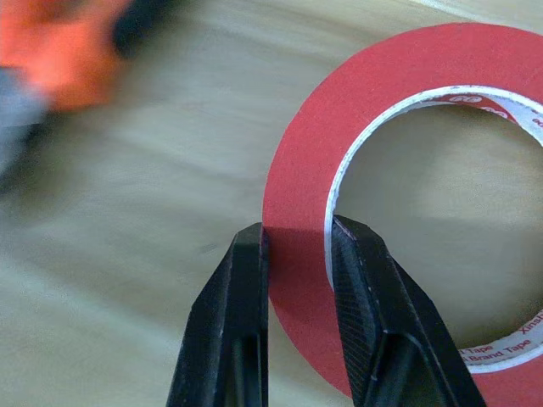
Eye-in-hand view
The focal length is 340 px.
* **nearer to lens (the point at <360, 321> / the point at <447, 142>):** the point at <360, 321>
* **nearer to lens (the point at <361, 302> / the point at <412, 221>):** the point at <361, 302>
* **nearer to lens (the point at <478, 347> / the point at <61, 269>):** the point at <478, 347>
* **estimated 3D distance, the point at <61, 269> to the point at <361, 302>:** 10.9cm
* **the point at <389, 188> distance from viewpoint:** 11.0cm
